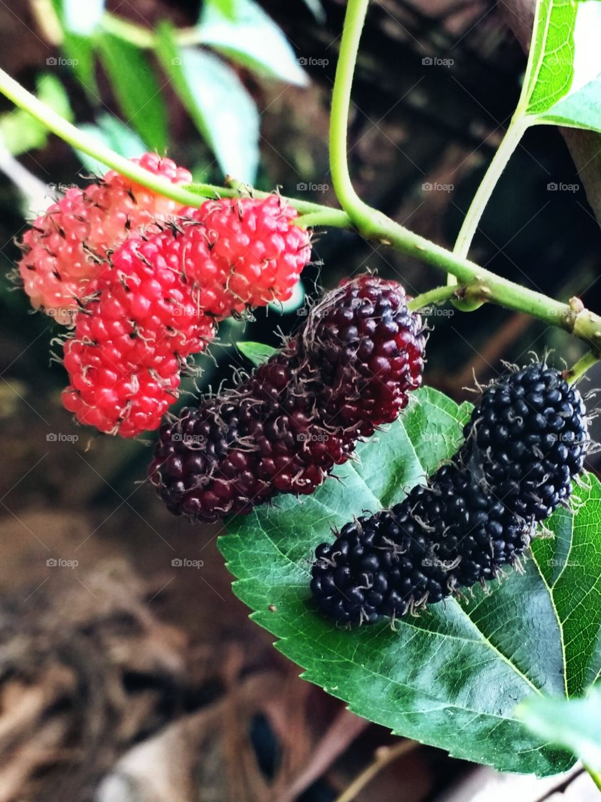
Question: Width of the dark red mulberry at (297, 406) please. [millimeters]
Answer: That'd be about 13 mm.

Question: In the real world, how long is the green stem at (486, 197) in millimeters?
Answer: It's 21 mm long.

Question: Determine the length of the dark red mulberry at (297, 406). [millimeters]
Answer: 32 mm.

